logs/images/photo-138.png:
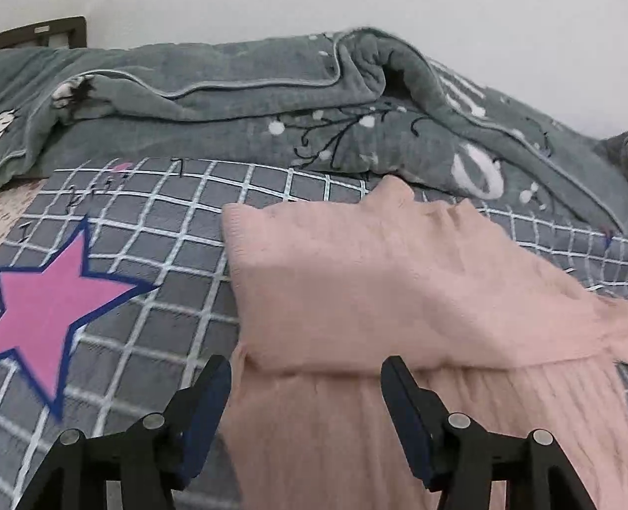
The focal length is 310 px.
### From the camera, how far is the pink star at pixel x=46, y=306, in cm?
Around 15.9cm.

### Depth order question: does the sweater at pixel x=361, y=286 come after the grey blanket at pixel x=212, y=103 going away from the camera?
no

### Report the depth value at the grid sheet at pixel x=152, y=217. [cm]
The camera is 24.6cm from the grid sheet at pixel x=152, y=217.

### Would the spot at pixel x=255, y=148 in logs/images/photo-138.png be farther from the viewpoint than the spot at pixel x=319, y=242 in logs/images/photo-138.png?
yes

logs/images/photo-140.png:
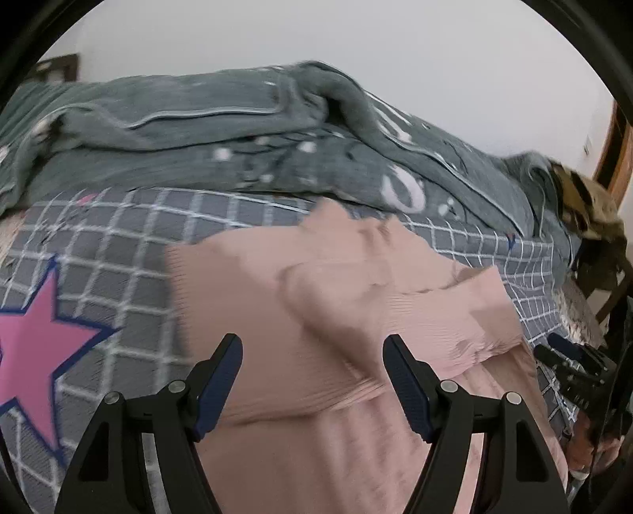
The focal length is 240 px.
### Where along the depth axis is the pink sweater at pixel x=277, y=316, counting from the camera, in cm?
Somewhere near 17.4cm.

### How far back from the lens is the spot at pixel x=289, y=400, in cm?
I'd say 12.7cm.

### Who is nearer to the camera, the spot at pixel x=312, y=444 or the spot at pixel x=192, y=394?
The spot at pixel x=192, y=394.

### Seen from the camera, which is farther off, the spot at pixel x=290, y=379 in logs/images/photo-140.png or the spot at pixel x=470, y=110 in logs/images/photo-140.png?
Farther: the spot at pixel x=470, y=110 in logs/images/photo-140.png

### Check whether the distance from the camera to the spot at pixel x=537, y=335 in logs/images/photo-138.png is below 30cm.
yes

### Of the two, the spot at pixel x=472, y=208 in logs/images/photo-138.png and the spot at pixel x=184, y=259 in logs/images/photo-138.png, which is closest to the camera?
Pretty sure it's the spot at pixel x=184, y=259 in logs/images/photo-138.png.

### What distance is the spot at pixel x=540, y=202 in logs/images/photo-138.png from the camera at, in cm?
Maybe 36.4cm.

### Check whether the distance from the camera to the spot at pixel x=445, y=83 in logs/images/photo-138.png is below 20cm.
no

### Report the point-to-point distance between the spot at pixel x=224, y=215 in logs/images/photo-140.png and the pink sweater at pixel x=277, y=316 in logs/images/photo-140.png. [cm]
About 13.5cm.

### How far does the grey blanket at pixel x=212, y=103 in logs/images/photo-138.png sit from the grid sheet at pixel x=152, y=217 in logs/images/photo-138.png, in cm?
Estimated: 17.0cm.

